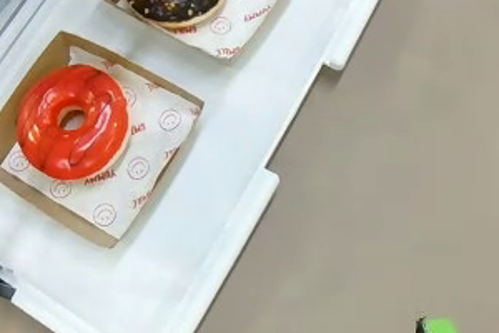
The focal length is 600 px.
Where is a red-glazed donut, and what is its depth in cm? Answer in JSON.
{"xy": [80, 154], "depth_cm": 44.4}
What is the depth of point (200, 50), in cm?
49.0
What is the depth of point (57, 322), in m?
0.424
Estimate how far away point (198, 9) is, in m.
0.480
